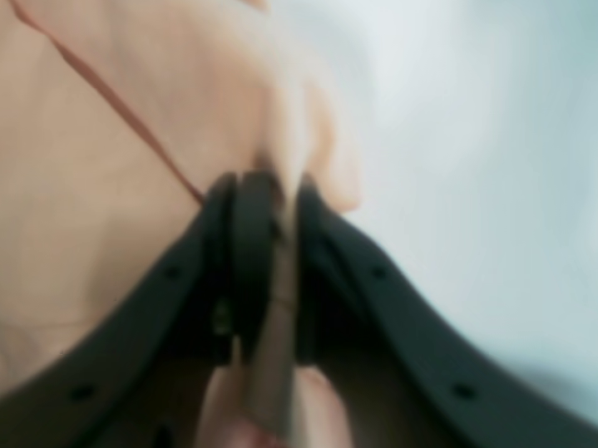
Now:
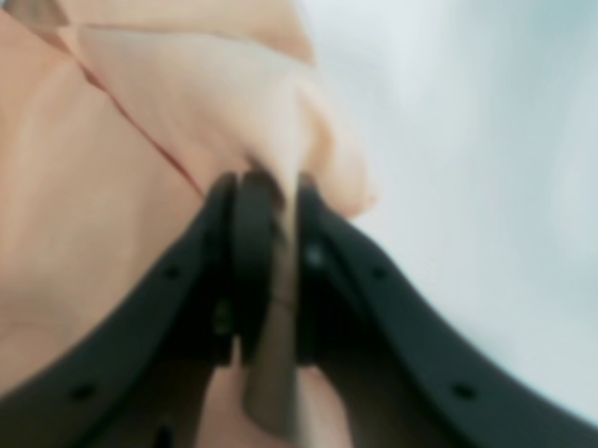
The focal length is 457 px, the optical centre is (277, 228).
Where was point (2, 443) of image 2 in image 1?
on the gripper
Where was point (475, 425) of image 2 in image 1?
on the gripper
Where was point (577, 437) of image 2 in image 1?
on the gripper
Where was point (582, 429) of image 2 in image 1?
on the gripper
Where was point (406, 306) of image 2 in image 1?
on the gripper
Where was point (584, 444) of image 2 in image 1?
on the gripper
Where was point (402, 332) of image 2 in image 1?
on the gripper
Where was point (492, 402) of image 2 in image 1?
on the gripper
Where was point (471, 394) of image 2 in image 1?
on the gripper
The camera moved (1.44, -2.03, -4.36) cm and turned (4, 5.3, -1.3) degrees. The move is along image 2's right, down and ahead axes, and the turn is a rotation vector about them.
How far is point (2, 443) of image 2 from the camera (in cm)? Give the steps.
Match in image 1: it moves with the camera, so can't triangulate
Estimated depth: about 4.9 cm
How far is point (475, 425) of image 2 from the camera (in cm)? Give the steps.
Match in image 1: it moves with the camera, so can't triangulate
Estimated depth: about 5.2 cm
